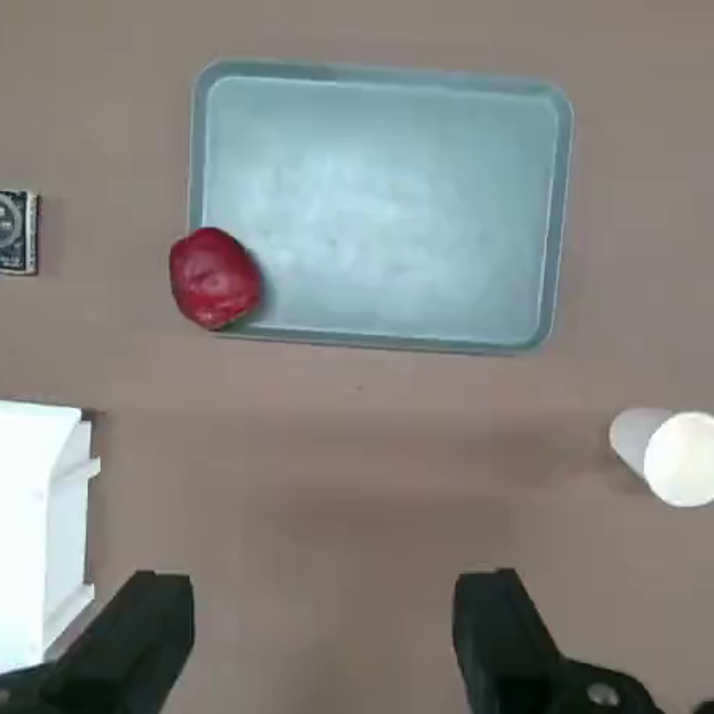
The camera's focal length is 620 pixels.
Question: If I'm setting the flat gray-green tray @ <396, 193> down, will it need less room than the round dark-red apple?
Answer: No

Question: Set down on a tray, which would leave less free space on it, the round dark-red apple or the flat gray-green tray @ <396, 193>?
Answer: The flat gray-green tray

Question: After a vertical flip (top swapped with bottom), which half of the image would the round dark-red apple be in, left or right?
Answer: Left

